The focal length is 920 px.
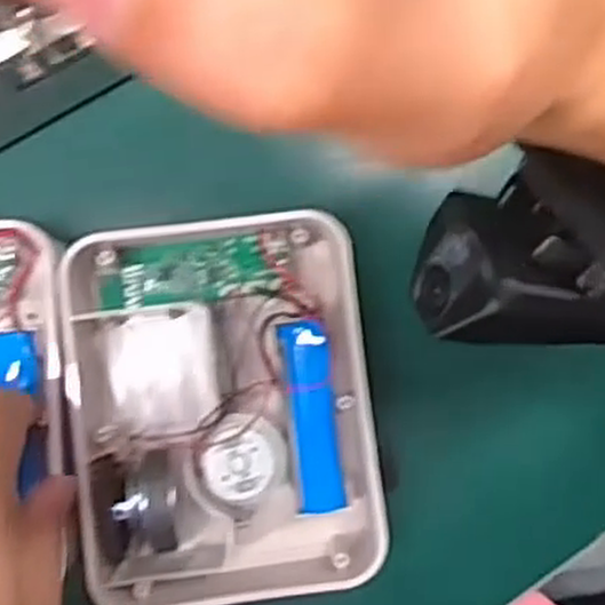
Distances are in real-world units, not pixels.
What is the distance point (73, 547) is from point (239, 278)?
10.7cm

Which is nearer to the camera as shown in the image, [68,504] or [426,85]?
[426,85]

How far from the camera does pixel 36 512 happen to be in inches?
11.11

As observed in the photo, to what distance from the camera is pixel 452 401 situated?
0.36 m

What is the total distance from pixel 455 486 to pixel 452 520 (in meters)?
0.01

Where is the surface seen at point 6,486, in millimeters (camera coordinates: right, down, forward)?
(-77, 48, 245)

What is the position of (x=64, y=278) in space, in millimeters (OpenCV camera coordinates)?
(-80, -8, 310)

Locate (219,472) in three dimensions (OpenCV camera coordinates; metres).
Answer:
(-0.028, 0.057, 0.315)

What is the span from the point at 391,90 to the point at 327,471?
0.824 feet

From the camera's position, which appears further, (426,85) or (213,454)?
(213,454)

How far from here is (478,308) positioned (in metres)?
0.20

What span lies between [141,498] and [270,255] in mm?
96

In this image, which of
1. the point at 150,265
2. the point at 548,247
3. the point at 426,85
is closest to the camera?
the point at 426,85

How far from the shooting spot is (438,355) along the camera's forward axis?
360 mm

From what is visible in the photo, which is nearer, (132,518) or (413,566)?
(132,518)

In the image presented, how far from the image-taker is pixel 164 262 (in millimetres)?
336

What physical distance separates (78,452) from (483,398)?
0.508ft

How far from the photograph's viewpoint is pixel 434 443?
36.0 cm

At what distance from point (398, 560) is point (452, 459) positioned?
4.4 cm

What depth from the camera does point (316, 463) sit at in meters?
0.33

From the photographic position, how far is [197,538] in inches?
13.43

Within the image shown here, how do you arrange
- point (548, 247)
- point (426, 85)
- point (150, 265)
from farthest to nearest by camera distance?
point (150, 265)
point (548, 247)
point (426, 85)

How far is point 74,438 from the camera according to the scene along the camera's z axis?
308 millimetres
